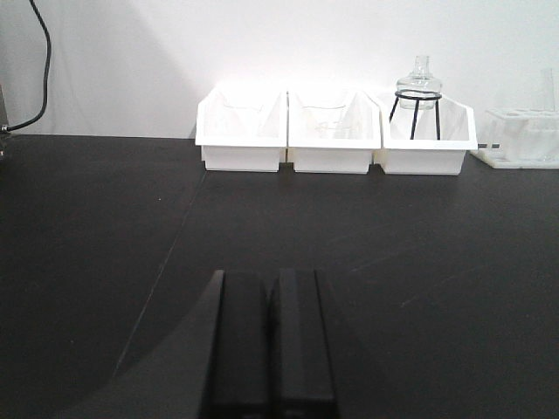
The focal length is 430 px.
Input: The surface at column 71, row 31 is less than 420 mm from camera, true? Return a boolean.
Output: false
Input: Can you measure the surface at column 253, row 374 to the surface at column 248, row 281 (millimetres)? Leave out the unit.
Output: 32
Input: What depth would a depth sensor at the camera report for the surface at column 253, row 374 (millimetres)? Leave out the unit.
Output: 79
